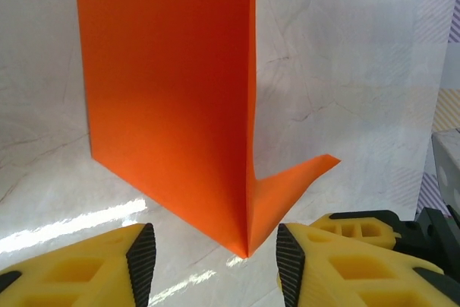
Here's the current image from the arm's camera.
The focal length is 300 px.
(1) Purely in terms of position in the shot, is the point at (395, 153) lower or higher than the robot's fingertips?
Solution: higher
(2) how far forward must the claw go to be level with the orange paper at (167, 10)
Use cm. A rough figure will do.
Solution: approximately 8 cm
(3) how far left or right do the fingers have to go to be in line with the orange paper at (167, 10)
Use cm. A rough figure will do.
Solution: left by 2 cm
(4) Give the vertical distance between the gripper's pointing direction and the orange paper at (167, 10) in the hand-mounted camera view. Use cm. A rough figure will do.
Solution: up by 6 cm
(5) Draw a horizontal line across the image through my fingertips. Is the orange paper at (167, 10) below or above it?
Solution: above
